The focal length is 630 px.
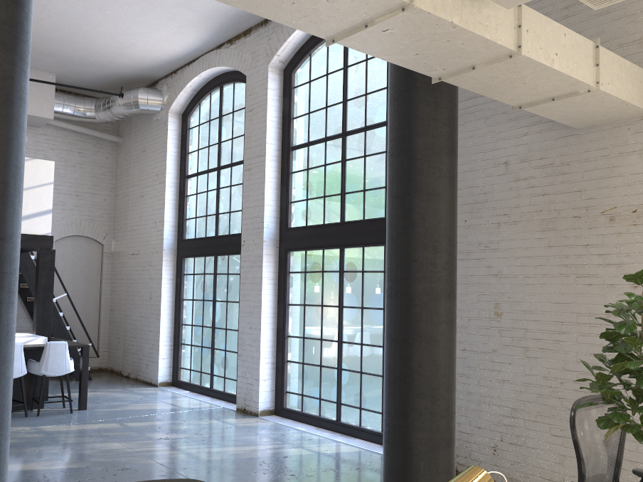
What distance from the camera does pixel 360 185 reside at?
7.53 metres

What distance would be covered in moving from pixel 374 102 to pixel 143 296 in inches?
237

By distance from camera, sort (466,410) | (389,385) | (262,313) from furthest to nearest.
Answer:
(262,313)
(466,410)
(389,385)

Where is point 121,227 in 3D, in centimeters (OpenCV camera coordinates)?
(-388, -27, 1223)

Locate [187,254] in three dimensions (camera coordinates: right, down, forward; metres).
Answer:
(-2.27, 0.24, 10.63)

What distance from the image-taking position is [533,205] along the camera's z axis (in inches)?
211

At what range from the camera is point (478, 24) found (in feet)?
10.9

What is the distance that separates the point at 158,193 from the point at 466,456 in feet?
24.1

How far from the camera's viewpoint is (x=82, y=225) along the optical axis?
1220 cm

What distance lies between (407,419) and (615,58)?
2.85 metres

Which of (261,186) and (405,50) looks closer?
(405,50)

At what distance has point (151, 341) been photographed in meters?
10.9

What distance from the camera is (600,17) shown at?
5033mm

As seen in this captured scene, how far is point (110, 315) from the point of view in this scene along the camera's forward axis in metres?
12.4

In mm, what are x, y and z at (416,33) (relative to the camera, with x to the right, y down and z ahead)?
(495, -1081, 3314)

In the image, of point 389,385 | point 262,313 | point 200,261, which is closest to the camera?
point 389,385

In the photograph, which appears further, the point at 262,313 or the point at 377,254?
the point at 262,313

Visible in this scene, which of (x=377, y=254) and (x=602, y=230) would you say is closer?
(x=602, y=230)

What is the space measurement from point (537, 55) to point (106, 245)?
34.3 ft

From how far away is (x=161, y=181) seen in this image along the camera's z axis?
1102 cm

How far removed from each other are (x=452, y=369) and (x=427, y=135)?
1695 mm

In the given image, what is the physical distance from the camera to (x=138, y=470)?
5679mm

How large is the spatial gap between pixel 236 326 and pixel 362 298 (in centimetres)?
278
